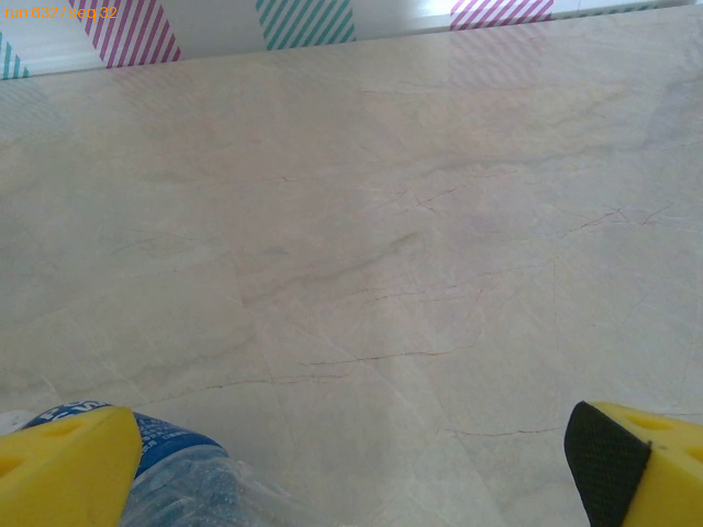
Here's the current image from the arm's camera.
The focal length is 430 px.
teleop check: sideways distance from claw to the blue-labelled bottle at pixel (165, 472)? For the blue-labelled bottle at pixel (165, 472): 0.048m to the left.
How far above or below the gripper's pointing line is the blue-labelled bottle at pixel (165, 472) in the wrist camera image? Around 0.023m down, I think.
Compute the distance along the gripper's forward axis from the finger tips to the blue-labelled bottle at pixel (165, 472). It's 0.007m.
